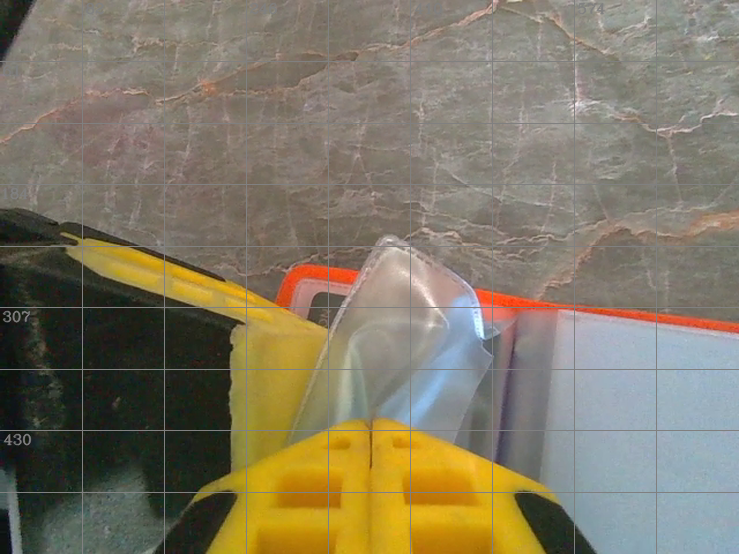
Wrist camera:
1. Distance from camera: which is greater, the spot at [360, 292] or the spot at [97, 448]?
spot at [360, 292]
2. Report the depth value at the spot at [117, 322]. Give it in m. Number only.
0.07
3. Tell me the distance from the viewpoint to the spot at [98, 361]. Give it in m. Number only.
0.07
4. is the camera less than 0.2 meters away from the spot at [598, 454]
Yes.
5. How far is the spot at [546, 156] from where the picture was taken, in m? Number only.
0.14
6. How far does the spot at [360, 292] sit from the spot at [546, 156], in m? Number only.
0.07
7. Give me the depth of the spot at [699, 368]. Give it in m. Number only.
0.10
